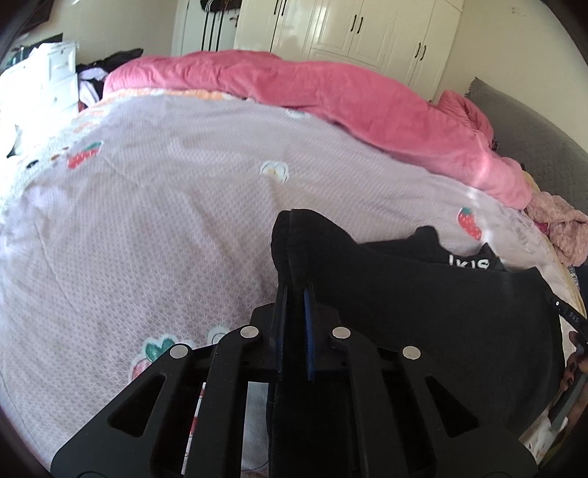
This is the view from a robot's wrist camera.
- From where the camera stands, is the black garment located at (x=422, y=313) or the lilac bedspread located at (x=165, y=228) closer?
= black garment
- how far away is the spot at pixel (x=177, y=181) from the camera in this shot
Answer in mm.
= 196
- i need the depth for the spot at pixel (x=378, y=159)
Answer in mm.
= 333
